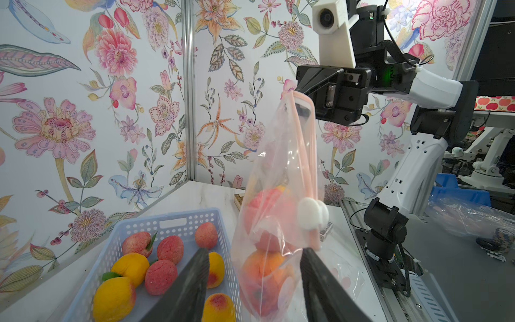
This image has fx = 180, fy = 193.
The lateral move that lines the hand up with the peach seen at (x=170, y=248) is nineteen centimetres left.
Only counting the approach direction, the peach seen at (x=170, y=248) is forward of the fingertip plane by twenty-two centimetres.
